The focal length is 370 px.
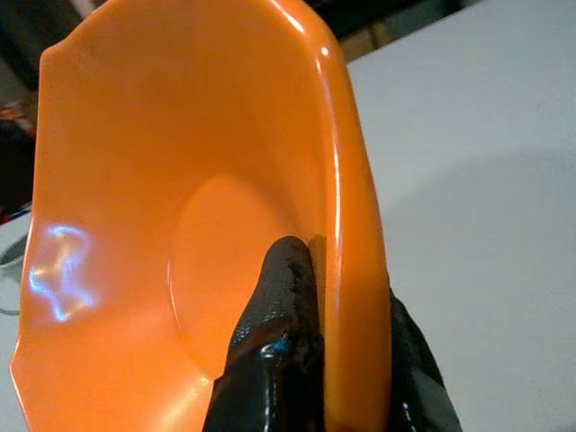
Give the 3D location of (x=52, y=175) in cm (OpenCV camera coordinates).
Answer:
(-10.8, -1.6, 16.7)

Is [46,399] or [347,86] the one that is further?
[46,399]

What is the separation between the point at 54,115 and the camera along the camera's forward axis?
0.155m

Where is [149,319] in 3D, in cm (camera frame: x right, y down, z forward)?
(-6.5, 5.1, 17.0)

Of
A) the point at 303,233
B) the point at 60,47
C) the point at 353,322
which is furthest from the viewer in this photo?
the point at 60,47

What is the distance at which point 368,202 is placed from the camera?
0.195 feet

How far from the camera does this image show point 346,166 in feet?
0.197

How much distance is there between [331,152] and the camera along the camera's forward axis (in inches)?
2.40

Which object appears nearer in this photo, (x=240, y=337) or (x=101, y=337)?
(x=240, y=337)

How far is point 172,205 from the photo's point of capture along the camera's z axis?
16.4 cm

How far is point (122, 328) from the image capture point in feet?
0.564

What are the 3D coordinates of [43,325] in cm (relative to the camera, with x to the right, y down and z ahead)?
(-11.7, 5.4, 17.4)

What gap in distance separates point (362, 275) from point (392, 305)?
1.7cm

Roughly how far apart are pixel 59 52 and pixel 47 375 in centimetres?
14.2

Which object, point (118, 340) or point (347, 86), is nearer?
point (347, 86)

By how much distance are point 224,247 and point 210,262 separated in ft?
0.041

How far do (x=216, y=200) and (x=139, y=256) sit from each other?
5.5 centimetres

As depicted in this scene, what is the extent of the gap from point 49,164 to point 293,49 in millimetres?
145

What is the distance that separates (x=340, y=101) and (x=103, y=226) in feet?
0.486

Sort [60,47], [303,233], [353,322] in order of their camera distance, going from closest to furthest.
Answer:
[353,322] → [303,233] → [60,47]

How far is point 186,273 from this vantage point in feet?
0.530

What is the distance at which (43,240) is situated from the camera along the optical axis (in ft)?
0.573

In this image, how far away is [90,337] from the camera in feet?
0.572
